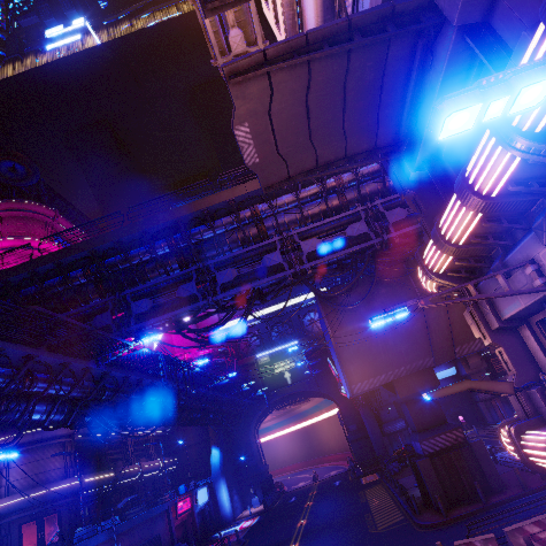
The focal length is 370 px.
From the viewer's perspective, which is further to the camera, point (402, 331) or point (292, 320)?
point (292, 320)

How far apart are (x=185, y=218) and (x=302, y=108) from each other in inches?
519

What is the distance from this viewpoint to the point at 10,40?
3240 inches

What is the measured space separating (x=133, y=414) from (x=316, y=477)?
38.3m

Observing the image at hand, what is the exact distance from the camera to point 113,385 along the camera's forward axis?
21.1 meters

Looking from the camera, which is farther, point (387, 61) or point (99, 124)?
point (99, 124)

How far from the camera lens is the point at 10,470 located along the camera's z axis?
96.4ft

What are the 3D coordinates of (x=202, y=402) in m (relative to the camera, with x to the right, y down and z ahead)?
(-6.13, 11.49, 32.44)

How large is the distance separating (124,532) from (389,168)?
30098 millimetres

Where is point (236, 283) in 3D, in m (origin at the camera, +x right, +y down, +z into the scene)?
(-2.02, 0.60, 20.70)

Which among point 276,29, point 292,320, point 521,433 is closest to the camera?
point 521,433

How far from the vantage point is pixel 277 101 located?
26.5ft

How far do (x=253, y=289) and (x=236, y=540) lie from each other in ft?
80.0

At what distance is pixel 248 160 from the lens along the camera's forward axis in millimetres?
9307

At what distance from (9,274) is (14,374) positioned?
8.81 m

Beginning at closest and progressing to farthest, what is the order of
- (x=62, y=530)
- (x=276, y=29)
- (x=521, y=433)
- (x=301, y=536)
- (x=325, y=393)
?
(x=521, y=433)
(x=276, y=29)
(x=301, y=536)
(x=62, y=530)
(x=325, y=393)

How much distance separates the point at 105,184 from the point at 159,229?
2330 inches

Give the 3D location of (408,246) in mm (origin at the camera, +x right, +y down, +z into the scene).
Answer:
(7583, -1459, 20240)

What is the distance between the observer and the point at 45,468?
3018 centimetres

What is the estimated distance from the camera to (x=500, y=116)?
7.51ft

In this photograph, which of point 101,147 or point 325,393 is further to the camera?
point 101,147

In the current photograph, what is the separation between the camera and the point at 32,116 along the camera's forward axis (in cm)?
6658

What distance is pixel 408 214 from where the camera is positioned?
2016 centimetres
